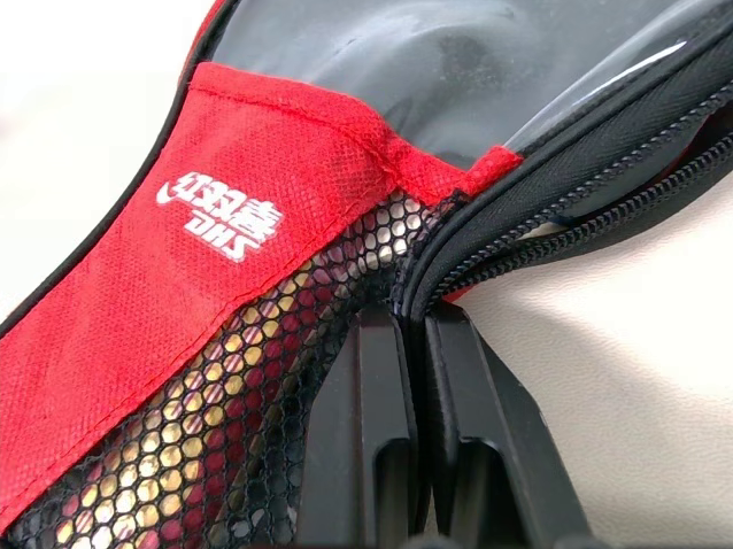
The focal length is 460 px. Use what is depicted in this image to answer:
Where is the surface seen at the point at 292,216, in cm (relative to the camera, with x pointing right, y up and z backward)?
(-1.7, 1.3, -10.2)

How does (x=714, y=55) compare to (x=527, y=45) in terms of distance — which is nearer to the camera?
(x=714, y=55)

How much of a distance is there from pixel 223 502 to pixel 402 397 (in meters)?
0.047

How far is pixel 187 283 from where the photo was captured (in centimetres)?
10.5

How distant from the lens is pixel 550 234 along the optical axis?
88mm

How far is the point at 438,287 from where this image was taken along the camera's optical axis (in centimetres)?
8.3

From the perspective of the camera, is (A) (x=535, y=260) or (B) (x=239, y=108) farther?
(B) (x=239, y=108)

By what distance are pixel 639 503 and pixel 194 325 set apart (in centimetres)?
9.5

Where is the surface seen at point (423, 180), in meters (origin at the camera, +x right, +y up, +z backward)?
(0.012, 0.020, -0.099)

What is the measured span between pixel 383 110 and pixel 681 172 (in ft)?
0.215

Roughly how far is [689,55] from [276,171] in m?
0.082

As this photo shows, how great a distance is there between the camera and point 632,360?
0.093 m

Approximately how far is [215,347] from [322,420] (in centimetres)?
4.2

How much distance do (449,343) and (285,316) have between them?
38mm

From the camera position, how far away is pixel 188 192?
0.116 meters

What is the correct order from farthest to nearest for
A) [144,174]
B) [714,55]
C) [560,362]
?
1. [144,174]
2. [560,362]
3. [714,55]

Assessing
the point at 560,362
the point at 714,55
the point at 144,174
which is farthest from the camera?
the point at 144,174

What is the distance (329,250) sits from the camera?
0.099 meters

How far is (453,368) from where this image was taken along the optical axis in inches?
2.73

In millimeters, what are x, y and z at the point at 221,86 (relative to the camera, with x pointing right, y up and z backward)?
(-43, 56, -133)

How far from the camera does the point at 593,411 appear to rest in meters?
0.092

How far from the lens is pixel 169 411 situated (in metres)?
0.094
